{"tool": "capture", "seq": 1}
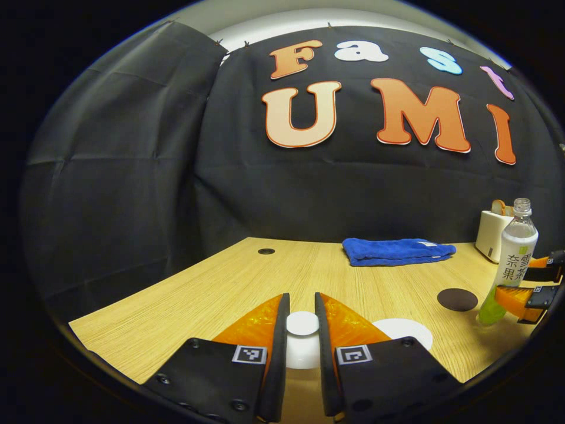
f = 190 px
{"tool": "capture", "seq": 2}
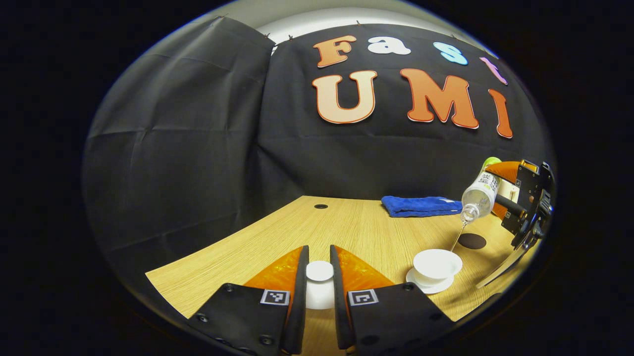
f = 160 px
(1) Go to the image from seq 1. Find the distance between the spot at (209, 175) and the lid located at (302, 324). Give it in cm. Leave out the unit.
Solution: 83.3
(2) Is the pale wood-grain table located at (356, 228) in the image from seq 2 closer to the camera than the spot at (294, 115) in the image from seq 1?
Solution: yes
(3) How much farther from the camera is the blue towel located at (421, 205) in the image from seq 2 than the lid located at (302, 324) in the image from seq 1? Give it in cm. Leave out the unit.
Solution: 39.3
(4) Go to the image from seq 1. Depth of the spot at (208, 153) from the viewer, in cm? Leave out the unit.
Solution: 79.1
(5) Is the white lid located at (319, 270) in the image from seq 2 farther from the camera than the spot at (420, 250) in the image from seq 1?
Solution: no
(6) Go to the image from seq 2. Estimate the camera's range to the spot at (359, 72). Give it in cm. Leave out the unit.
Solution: 59.3
